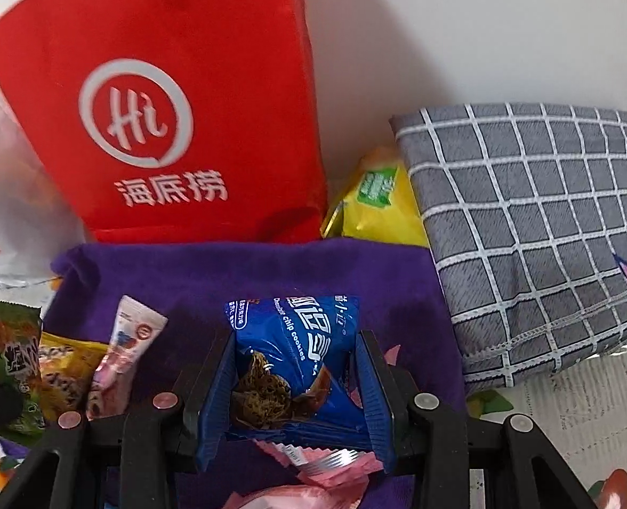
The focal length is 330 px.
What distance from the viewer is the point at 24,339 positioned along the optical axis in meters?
0.11

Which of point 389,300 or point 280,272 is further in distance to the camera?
point 280,272

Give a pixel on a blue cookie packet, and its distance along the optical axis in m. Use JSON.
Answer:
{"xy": [295, 346], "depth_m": 0.106}

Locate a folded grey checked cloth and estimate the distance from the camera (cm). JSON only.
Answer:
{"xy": [540, 223], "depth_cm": 22.6}

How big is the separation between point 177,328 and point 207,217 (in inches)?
3.65

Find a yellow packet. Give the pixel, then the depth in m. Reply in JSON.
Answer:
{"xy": [374, 207], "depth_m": 0.253}

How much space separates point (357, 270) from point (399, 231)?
0.145ft

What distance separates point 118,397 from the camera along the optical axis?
0.19 m

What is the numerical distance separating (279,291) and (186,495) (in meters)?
0.17

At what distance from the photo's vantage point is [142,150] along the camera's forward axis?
0.19 meters

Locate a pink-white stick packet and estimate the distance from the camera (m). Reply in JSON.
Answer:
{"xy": [129, 340], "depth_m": 0.212}

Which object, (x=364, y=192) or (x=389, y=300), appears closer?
(x=389, y=300)

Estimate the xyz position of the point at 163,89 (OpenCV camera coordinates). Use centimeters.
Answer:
(-8.7, -9.7, 16.1)

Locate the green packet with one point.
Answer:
[6,356]

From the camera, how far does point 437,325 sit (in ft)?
0.66

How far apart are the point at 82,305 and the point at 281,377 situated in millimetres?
260

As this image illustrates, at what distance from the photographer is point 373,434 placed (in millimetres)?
81

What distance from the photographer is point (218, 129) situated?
0.19 m

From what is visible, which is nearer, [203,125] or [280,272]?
[203,125]

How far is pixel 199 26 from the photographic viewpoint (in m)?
0.13

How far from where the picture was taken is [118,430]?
2.54 inches

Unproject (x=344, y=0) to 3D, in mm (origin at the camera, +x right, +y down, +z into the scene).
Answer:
(30, -220, 222)
